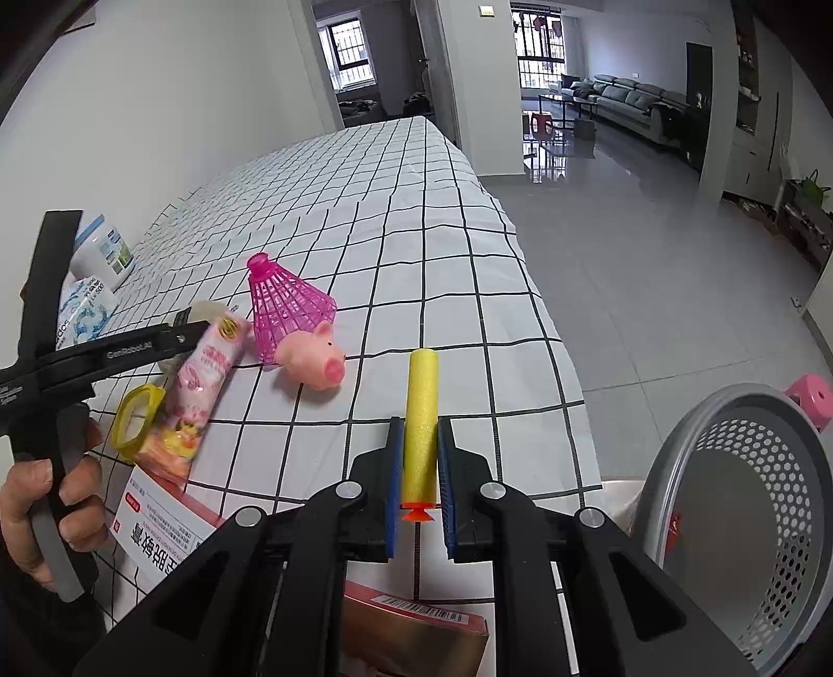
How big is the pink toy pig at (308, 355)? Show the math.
Physical size ≈ 3.8 cm
Endpoints: (300, 331), (321, 392)
Size in pixels = √((321 - 300)² + (392 - 331)²) = 65 px
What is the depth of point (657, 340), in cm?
100.9
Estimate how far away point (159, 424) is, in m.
0.16
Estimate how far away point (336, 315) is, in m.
0.23
